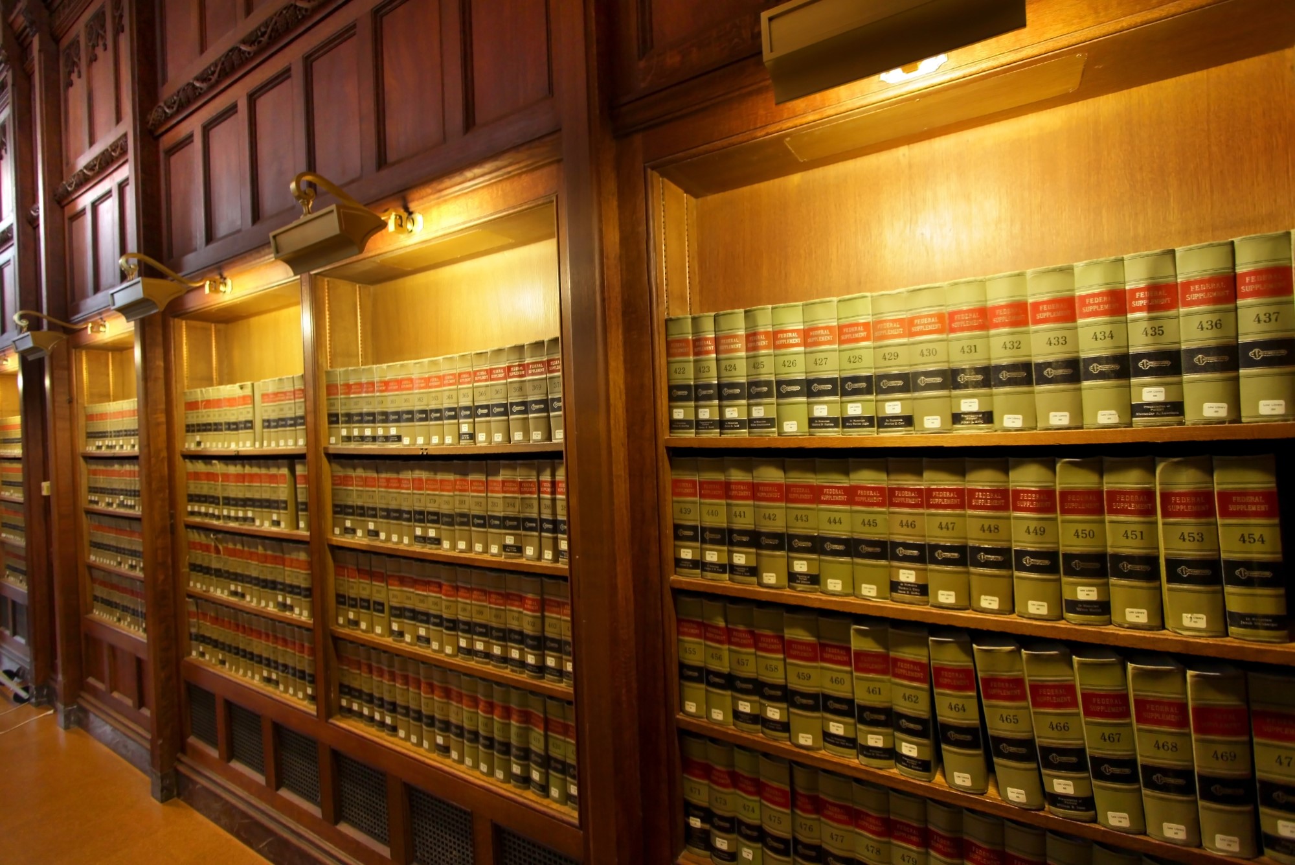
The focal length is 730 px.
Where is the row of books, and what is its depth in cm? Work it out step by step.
Position in the image: (463, 720)
Opposite edges: (339, 668), (575, 767)
Size in the image = √((575 − 339)² + (767 − 668)²) = 256 px
Physical size ≈ 65.1 cm
Distance = focal length × physical size / size in the image = 730 × 65.1 / 256 = 185.6 cm
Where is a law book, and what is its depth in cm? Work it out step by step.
Position in the image: (1251, 548)
Opposite edges: (1242, 456), (1260, 641)
Size in the image = √((1260 − 1242)² + (641 − 456)²) = 186 px
Physical size ≈ 28.0 cm
Distance = focal length × physical size / size in the image = 730 × 28.0 / 186 = 109.9 cm
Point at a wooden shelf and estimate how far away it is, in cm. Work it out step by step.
Position in the image: (452, 558)
Opposite edges: (327, 540), (566, 571)
Size in the image = √((566 − 327)² + (571 − 540)²) = 241 px
Physical size ≈ 58.4 cm
Distance = focal length × physical size / size in the image = 730 × 58.4 / 241 = 176.9 cm
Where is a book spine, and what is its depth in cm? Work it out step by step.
Position in the image: (1208, 333)
Opposite edges: (1204, 243), (1212, 422)
Size in the image = √((1212 − 1204)² + (422 − 243)²) = 179 px
Physical size ≈ 27.3 cm
Distance = focal length × physical size / size in the image = 730 × 27.3 / 179 = 111.3 cm
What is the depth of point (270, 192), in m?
2.23
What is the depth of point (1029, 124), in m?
1.37
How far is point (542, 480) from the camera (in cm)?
171.9
